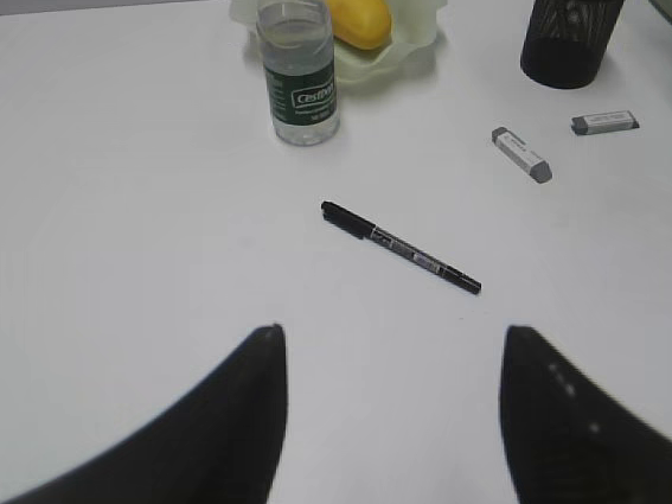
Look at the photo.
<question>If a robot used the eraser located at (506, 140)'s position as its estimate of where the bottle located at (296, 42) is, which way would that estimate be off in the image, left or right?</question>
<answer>Right.</answer>
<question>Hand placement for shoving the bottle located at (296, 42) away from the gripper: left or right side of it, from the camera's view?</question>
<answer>Right.</answer>
